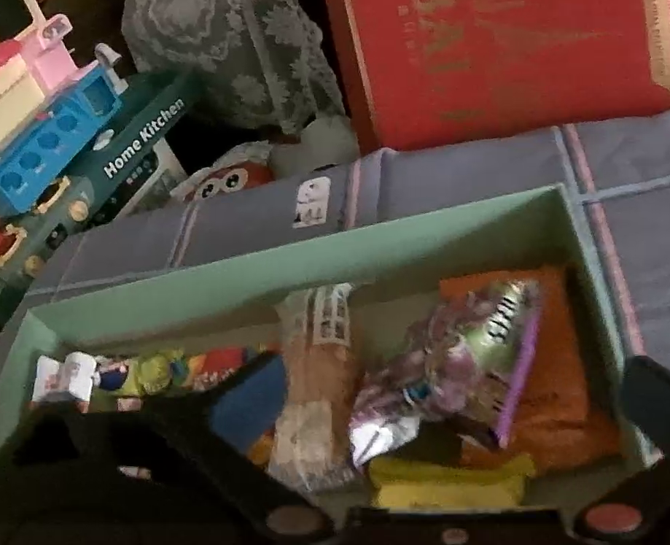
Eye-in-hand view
So which is further, the spot at pixel (623, 148) or the orange packet seen at (563, 390)?
(A) the spot at pixel (623, 148) (B) the orange packet seen at (563, 390)
=> A
Which lies at a shorter distance from the camera: the purple grape candy bag seen at (461, 354) or the spot at pixel (289, 400)?
(A) the purple grape candy bag seen at (461, 354) (B) the spot at pixel (289, 400)
=> A
Taking 43 cm as the threshold, is the spot at pixel (52, 163) beyond it from the camera?
(A) No (B) Yes
=> B
Straight-line distance, the purple grape candy bag seen at (461, 354) to the spot at pixel (360, 190)?
(A) 22 cm (B) 47 cm
=> A
Looking at this photo, is the spot at pixel (602, 186) or the spot at pixel (360, 190) farther from where the picture was taken?
(A) the spot at pixel (360, 190) (B) the spot at pixel (602, 186)
=> A
The spot at pixel (433, 114) or the spot at pixel (593, 462): which one is nearer the camera?
(A) the spot at pixel (593, 462) (B) the spot at pixel (433, 114)
=> A
